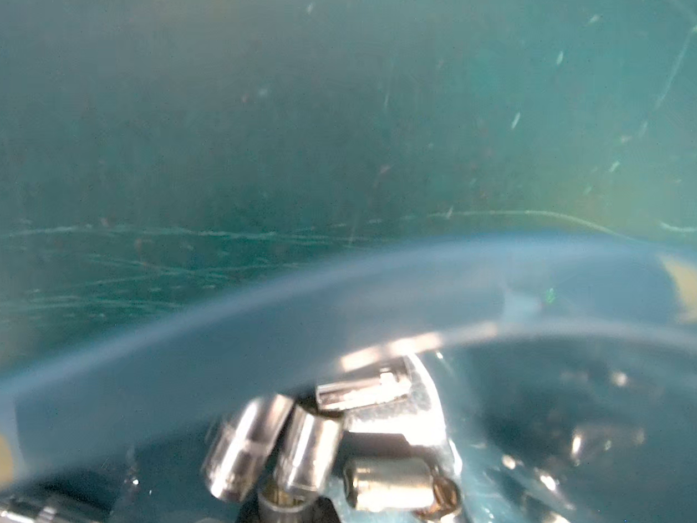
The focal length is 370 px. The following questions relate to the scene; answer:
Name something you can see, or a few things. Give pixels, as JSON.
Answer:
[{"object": "box wall", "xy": [164, 359]}]

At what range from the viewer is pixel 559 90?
90mm

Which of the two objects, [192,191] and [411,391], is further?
[411,391]

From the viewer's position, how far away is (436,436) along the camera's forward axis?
9.7 centimetres

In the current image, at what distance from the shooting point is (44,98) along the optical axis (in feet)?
0.207

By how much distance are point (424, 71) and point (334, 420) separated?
0.237ft

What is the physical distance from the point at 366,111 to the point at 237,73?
1.06 inches

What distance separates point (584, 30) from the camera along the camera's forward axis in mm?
89

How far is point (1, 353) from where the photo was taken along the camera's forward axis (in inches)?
2.65

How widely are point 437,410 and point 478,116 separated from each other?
65mm

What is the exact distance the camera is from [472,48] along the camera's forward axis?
0.083 metres

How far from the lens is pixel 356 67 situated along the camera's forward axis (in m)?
0.078

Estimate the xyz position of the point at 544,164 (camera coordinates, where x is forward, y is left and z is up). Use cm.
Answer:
(9.3, -4.3, 2.0)

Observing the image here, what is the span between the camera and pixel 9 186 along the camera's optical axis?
0.209 ft

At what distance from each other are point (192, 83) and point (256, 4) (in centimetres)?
1.8

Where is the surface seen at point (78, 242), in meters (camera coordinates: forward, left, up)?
(0.068, 0.055, 0.004)
